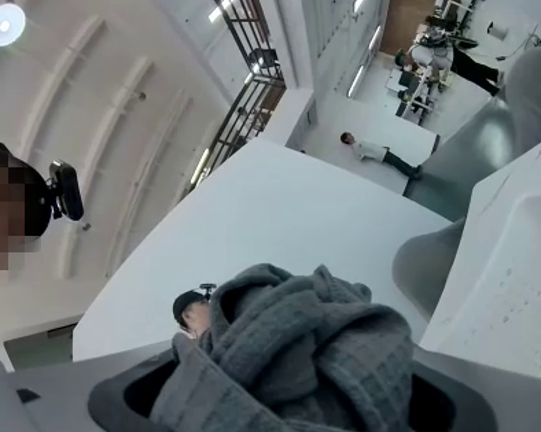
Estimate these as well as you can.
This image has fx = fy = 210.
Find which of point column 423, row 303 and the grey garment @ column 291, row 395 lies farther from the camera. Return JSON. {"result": "point column 423, row 303"}
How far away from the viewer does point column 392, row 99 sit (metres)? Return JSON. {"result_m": 4.34}
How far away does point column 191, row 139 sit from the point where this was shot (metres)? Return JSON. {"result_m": 5.43}
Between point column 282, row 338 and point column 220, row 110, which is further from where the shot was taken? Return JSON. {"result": "point column 220, row 110"}
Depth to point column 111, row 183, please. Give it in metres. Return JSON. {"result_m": 4.25}
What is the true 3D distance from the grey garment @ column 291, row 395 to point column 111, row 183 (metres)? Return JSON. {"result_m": 5.65}
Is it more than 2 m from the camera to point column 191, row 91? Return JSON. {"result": true}
